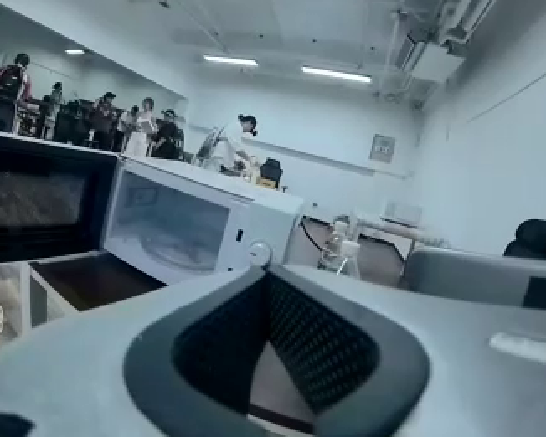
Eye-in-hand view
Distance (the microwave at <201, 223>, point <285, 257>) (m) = 0.41
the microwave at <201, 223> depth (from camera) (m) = 0.79
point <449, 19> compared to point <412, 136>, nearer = point <449, 19>
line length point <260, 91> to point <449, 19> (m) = 4.18
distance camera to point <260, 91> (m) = 5.27
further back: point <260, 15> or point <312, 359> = point <260, 15>
